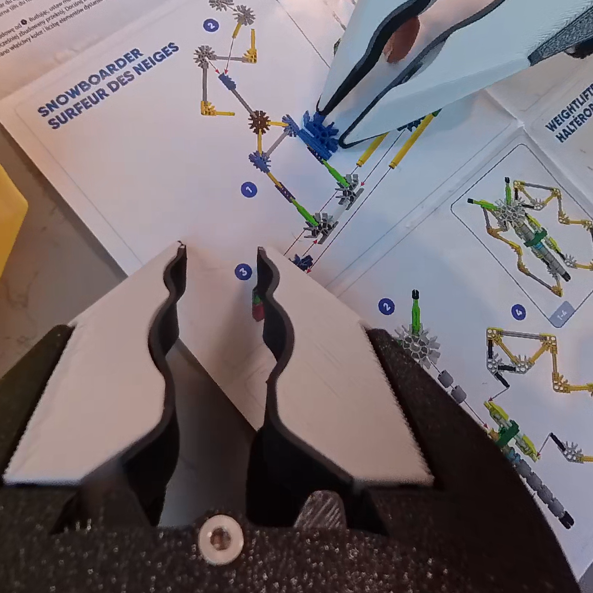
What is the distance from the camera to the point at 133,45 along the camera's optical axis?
158 mm

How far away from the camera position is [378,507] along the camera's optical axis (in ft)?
0.210

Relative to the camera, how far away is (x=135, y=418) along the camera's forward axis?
0.069 meters

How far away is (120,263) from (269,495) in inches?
4.07

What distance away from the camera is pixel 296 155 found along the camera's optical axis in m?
0.172

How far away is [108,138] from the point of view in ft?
0.487

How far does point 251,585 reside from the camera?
0.158 feet

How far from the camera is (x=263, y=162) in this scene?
16.7 cm

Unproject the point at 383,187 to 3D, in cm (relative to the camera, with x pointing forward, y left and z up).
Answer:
(18.2, -3.5, 4.9)

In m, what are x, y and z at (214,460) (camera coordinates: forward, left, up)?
(0.142, 0.032, -0.060)

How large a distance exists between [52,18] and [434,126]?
176 millimetres

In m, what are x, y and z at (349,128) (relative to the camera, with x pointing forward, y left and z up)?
(0.172, -0.020, 0.071)

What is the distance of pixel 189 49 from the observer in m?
0.165

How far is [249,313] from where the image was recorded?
0.155m
